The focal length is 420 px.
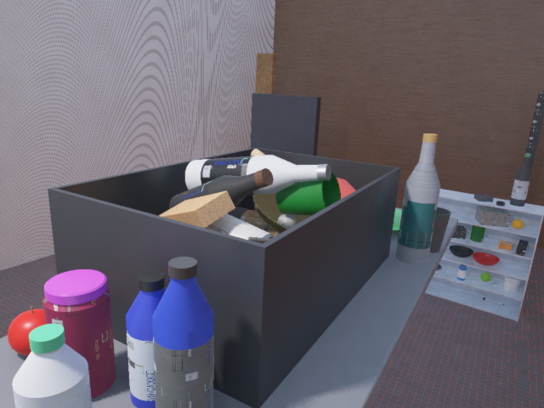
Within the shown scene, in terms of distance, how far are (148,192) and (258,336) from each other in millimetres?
441

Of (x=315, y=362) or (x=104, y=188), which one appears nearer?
(x=315, y=362)

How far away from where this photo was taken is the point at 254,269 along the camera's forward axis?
47.6 cm

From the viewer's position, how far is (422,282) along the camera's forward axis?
2.922 ft

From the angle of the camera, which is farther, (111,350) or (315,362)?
(315,362)

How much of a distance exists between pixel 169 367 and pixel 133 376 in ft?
0.328

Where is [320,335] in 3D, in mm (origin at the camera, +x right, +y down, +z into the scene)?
(80, 216, 683)

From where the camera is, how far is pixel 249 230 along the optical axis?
2.227 ft

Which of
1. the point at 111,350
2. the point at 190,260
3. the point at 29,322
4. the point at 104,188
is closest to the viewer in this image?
the point at 190,260

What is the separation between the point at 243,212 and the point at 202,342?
0.583m

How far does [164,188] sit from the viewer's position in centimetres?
86.3

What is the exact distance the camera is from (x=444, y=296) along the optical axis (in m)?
2.708

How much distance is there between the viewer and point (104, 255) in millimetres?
615

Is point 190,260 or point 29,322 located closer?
point 190,260

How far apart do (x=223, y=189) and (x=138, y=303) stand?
0.285 m

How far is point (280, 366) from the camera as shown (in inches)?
22.04

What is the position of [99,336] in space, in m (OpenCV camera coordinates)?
(-0.211, 0.162, 0.509)

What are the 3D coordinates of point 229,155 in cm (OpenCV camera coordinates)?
(-10.5, -12.2, 104.0)

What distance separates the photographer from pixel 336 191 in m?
0.839

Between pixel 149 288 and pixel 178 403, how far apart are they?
0.129 meters

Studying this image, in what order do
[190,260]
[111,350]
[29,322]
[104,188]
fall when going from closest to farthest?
[190,260] < [111,350] < [29,322] < [104,188]

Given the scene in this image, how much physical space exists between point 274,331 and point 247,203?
656mm

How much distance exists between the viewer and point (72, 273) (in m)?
0.529
